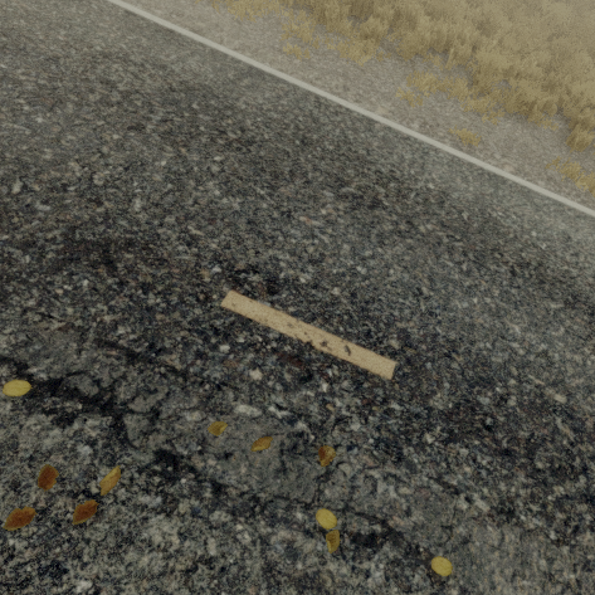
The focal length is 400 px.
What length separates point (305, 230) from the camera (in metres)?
3.96

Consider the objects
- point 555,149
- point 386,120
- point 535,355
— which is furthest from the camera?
point 555,149

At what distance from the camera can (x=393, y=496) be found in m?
2.66

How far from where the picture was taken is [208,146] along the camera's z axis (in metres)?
4.43

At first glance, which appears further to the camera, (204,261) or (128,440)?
(204,261)

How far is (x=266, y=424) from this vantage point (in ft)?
9.26

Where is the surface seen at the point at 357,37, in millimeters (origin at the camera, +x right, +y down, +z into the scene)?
(1017, -4214, 6841)

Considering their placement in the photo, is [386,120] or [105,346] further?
[386,120]

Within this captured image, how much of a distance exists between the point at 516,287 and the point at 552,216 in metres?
1.62

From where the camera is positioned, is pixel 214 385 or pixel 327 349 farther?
pixel 327 349

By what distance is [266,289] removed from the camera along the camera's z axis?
3474mm

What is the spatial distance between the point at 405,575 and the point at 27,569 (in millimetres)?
2183

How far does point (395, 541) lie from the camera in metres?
2.50

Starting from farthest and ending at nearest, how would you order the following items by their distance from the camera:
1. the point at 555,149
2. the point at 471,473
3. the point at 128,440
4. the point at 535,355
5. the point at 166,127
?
the point at 555,149 → the point at 166,127 → the point at 535,355 → the point at 471,473 → the point at 128,440

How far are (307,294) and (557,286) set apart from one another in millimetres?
2806

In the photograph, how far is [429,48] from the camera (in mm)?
7439

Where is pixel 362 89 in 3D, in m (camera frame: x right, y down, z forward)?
(1.00, -3.06, 6.18)

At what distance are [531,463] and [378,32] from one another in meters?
6.88

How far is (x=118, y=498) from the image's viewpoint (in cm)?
246

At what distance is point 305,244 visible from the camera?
3853mm

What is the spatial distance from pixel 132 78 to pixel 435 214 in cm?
373

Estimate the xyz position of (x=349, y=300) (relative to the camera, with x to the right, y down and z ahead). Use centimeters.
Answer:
(47, 3, 356)

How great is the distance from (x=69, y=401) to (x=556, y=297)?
4.48m
